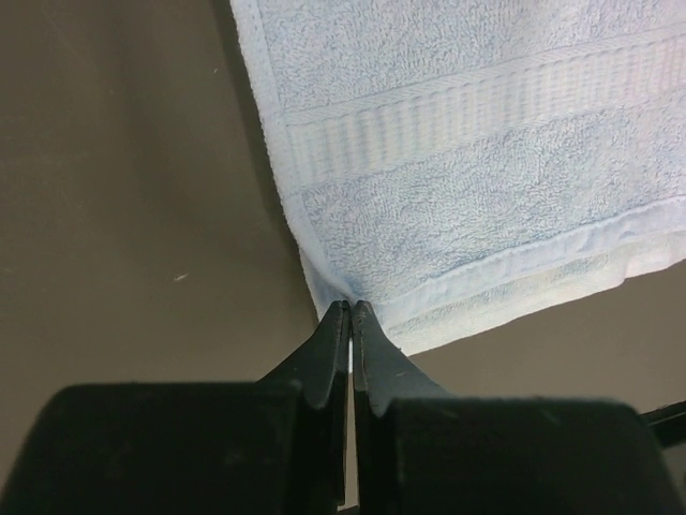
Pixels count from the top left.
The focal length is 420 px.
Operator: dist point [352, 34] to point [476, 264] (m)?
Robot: Around 0.096 meters
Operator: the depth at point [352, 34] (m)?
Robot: Around 0.119 meters
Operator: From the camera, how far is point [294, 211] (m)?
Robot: Around 0.138 meters
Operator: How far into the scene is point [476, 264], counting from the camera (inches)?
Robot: Around 6.6 inches
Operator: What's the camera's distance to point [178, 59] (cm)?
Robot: Around 11.4 centimeters
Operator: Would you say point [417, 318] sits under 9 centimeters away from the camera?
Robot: No
